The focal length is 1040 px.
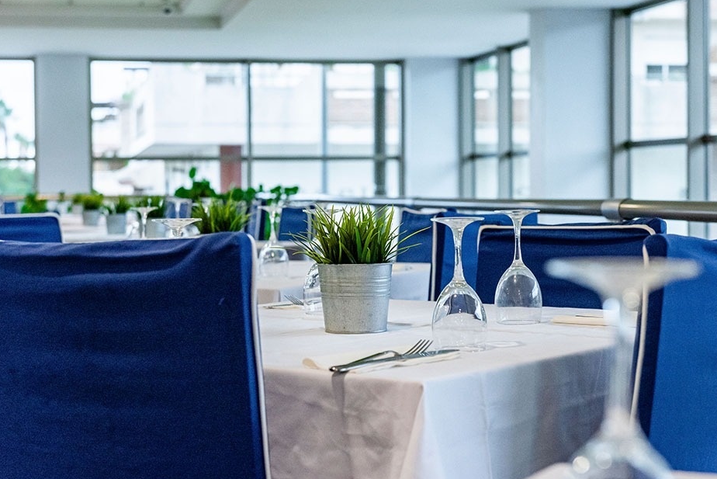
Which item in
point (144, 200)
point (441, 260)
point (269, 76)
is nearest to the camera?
point (441, 260)

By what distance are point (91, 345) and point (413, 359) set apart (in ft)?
1.48

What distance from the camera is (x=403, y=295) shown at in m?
3.25

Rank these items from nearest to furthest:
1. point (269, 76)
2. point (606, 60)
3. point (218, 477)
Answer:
1. point (218, 477)
2. point (606, 60)
3. point (269, 76)

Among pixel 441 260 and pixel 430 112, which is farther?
pixel 430 112

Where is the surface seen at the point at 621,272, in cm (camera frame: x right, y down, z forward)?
(16, 2, 62)

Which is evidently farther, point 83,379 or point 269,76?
point 269,76

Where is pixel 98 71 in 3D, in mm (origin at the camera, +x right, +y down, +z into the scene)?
(-3125, -2021, 12619)

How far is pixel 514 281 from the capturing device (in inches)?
74.4

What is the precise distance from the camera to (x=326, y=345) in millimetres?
1702

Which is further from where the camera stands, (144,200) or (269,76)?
(269,76)

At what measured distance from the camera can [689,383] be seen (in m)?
1.34

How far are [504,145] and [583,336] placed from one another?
1049cm

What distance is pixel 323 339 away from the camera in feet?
5.83

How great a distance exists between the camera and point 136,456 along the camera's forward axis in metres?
1.25

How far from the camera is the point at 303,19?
402 inches

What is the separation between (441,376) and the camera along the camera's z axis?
52.8 inches

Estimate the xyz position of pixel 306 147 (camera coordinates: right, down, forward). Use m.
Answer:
(-0.65, -1.15, 13.15)

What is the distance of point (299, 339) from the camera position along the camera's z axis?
70.2 inches

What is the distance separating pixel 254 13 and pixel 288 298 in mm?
7801

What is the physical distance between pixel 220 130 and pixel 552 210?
9431 mm

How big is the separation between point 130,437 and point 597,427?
0.72 m

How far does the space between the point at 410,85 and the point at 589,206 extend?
9.59 m
